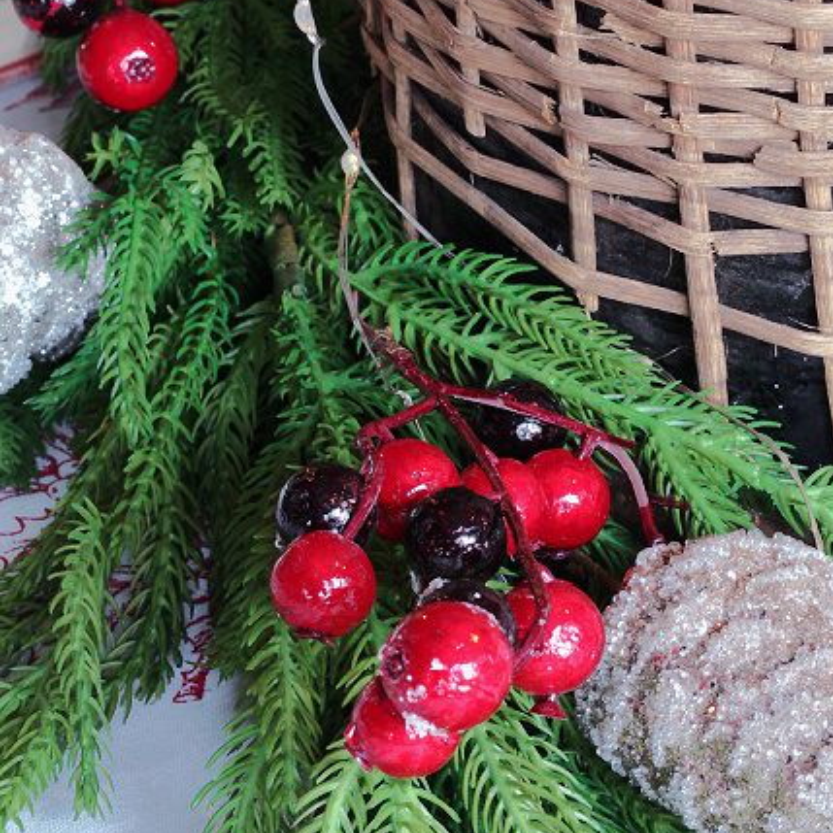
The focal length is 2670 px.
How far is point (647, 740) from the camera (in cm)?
38.3
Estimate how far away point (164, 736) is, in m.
0.429
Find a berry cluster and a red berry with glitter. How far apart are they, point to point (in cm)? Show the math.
Berry cluster: at (451, 566), depth ≈ 36.3 cm
Red berry with glitter: at (447, 665), depth ≈ 34.3 cm
Gap in the image plane ≈ 1.3 cm
Depth gap = 36.3 - 34.3 = 2.0 cm
Straight-line distance = sqrt(gap in the image plane^2 + depth gap^2) = sqrt(1.3^2 + 2.0^2) = 2.4 cm
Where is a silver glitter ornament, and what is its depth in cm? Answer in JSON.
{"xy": [777, 713], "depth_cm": 37.0}
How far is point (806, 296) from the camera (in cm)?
40.9
